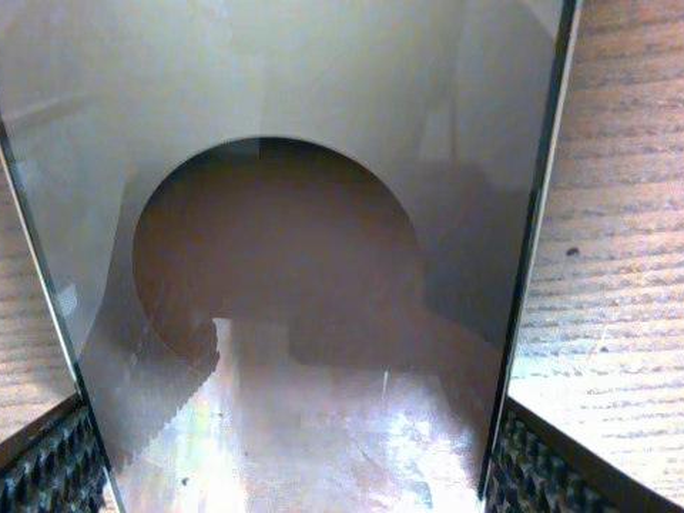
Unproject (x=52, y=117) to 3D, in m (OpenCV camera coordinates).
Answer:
(-0.041, -0.020, 0.061)

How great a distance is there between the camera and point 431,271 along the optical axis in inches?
2.86

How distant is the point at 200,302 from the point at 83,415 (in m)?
0.032

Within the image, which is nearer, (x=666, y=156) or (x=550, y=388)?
(x=666, y=156)

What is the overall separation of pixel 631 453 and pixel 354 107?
98 millimetres

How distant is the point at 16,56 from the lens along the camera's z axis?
0.190 ft

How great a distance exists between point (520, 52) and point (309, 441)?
7.0cm

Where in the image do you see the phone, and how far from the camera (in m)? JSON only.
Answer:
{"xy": [301, 214], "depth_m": 0.068}

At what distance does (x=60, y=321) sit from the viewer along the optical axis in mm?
73

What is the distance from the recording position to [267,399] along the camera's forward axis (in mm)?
80

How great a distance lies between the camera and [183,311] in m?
0.073

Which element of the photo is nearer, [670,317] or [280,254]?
[280,254]

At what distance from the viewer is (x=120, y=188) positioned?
0.065 m

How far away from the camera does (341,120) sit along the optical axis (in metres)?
0.063

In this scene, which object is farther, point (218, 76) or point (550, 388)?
point (550, 388)

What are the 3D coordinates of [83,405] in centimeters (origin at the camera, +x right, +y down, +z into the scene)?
(-4.8, 2.8, 8.2)

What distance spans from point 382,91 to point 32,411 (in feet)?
0.319

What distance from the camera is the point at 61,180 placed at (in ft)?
0.213
